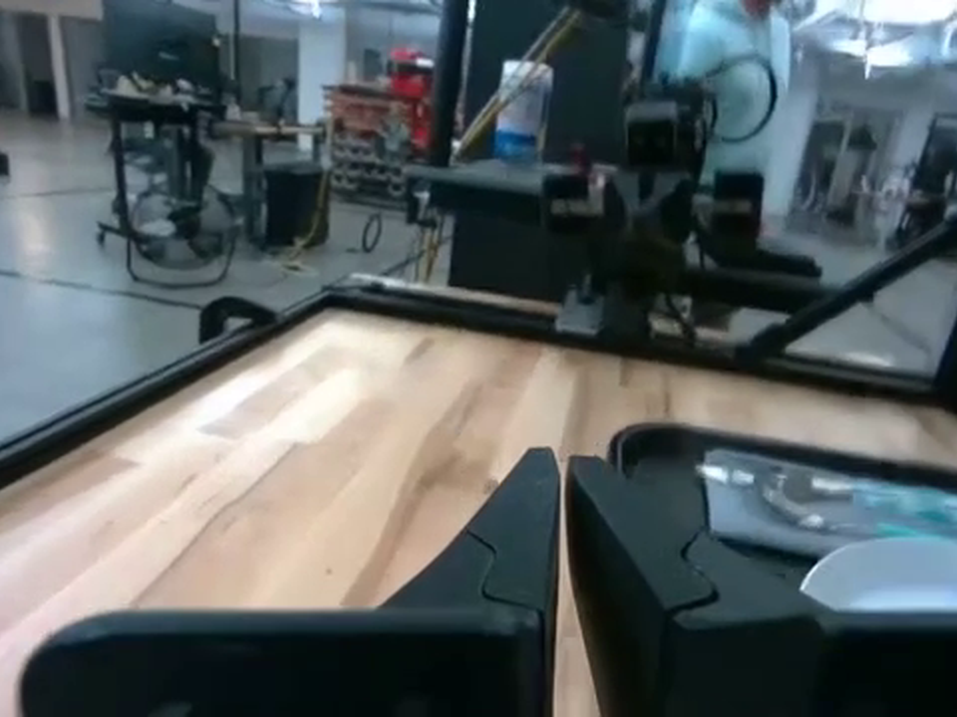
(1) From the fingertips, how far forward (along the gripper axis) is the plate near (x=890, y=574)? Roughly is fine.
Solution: around 20 centimeters
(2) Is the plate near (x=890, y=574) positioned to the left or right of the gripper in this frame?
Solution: right
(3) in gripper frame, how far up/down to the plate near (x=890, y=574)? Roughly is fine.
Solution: 17 centimeters down
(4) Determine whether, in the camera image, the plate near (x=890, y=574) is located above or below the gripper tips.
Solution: below
